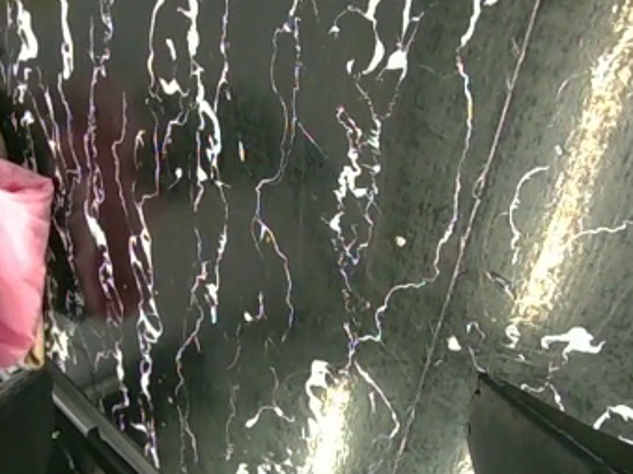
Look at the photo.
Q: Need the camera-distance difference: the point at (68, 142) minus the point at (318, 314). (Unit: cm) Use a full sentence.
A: Seen from the camera, the point at (68, 142) lies further off than the point at (318, 314) by about 13.1 cm.
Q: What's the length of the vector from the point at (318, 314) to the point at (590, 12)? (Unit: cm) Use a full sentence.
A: The straight-line distance between the point at (318, 314) and the point at (590, 12) is 18.8 cm.
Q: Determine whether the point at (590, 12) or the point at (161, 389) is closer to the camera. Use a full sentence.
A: Between the point at (590, 12) and the point at (161, 389), the one that comes first in depth is the point at (590, 12).
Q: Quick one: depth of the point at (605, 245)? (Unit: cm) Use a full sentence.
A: From the look of it, the point at (605, 245) is 25.4 cm from the camera.
